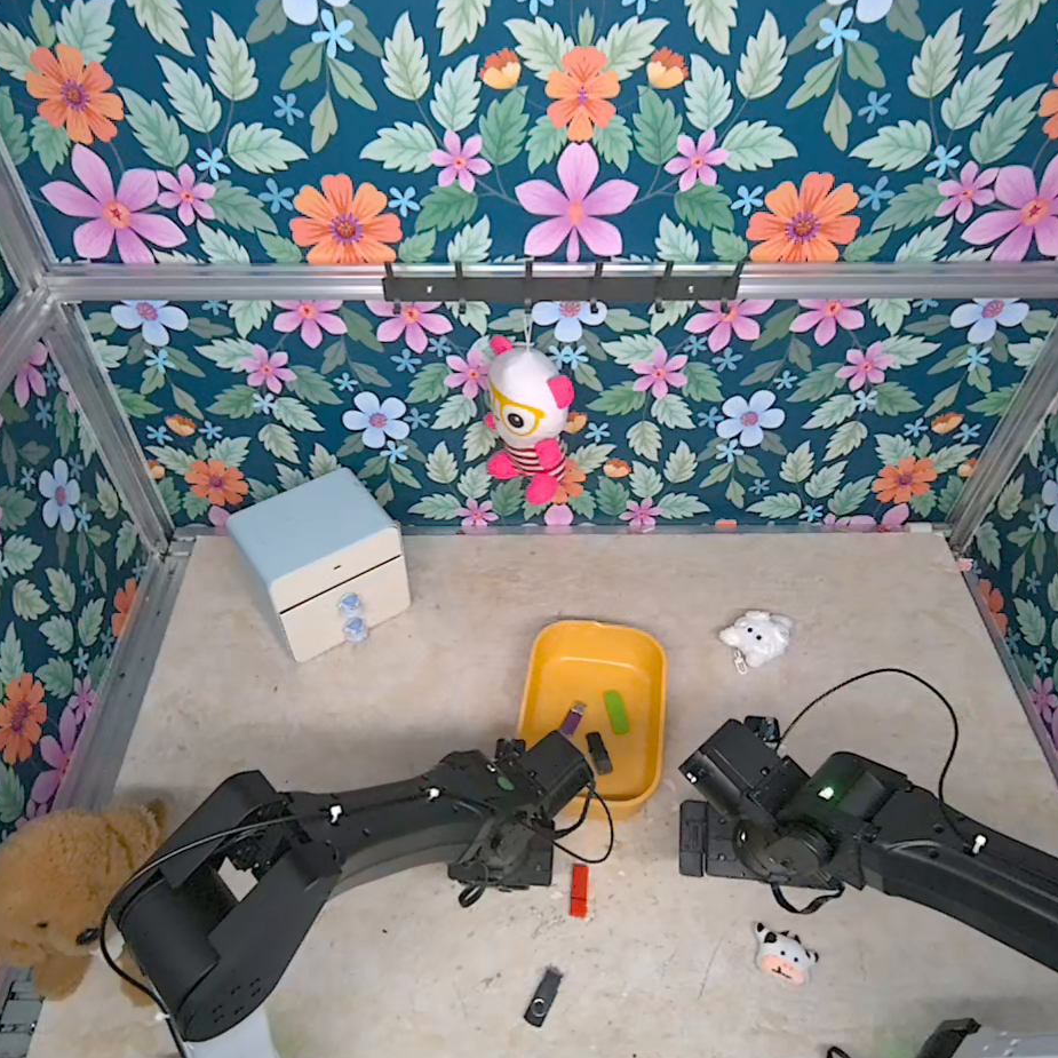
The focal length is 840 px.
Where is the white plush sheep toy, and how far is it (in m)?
(760, 639), 1.065 m
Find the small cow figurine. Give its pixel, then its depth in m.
(781, 953), 0.826 m
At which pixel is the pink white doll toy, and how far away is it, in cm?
(531, 396), 98.3 cm
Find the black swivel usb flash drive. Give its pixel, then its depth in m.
(538, 1009), 0.811 m
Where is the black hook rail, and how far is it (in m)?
(459, 287), 0.936 m
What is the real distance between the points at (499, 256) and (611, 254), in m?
0.13
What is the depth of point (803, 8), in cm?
76.1
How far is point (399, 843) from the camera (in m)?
0.56
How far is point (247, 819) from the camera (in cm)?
49.0
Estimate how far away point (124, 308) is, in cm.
99.1
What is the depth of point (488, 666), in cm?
107.6
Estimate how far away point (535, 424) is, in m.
0.99
